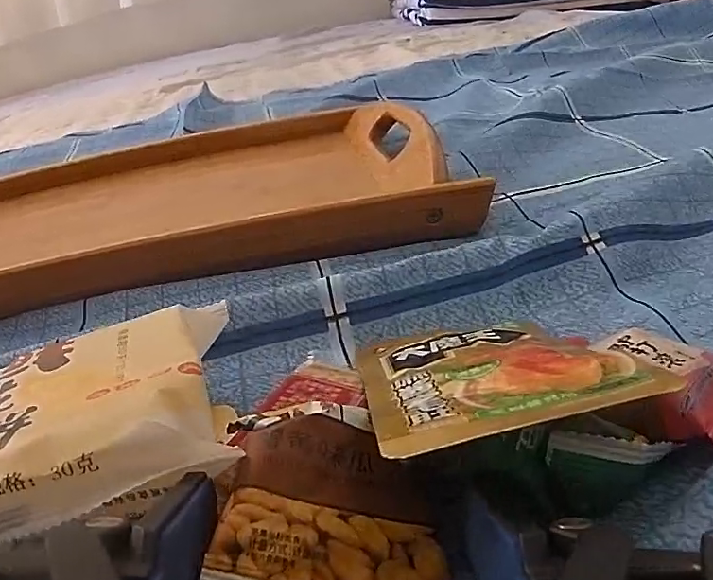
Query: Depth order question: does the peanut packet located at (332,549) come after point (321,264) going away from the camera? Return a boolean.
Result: False
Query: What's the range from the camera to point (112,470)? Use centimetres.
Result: Approx. 13.6 centimetres.
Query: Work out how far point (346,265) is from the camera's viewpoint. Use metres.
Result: Approx. 0.312 metres.
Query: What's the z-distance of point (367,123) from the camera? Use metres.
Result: Approx. 0.498 metres.
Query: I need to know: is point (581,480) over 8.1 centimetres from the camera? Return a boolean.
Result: True
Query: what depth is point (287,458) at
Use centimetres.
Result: Approx. 13.8 centimetres.
